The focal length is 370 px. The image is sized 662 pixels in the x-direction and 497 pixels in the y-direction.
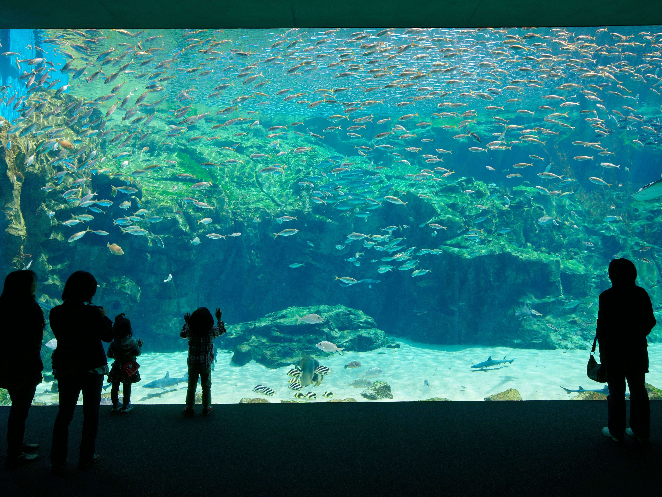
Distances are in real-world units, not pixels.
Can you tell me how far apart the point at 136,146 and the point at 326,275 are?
10568 mm

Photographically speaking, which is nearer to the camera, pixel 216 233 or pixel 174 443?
pixel 174 443

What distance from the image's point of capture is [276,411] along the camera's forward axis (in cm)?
355

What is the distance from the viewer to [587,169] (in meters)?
25.2

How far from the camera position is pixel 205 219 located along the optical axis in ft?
38.6

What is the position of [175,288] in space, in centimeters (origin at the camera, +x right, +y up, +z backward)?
(-632, -164, -1512)

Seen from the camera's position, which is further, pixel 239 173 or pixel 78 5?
pixel 239 173

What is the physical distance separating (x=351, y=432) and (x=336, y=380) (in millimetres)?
8884

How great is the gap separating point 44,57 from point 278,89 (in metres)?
10.3

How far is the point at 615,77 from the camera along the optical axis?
22900 millimetres

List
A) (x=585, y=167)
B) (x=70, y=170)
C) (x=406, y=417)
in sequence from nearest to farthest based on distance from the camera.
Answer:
1. (x=406, y=417)
2. (x=70, y=170)
3. (x=585, y=167)

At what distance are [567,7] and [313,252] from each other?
548 inches

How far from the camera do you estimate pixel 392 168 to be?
904 inches

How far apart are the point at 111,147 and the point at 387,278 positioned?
47.2ft

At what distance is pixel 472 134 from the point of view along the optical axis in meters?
11.3

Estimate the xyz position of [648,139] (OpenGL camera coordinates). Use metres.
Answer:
(19.32, 6.60, -22.06)

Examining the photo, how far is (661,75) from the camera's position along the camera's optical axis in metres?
21.9

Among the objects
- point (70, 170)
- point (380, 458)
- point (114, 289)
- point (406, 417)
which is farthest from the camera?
point (114, 289)

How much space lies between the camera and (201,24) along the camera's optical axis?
421 cm

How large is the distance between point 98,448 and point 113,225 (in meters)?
13.1

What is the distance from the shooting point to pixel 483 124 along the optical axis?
84.9 ft

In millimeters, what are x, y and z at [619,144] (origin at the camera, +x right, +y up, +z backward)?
(20051, 7246, -25246)

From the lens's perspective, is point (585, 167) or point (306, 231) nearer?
point (306, 231)
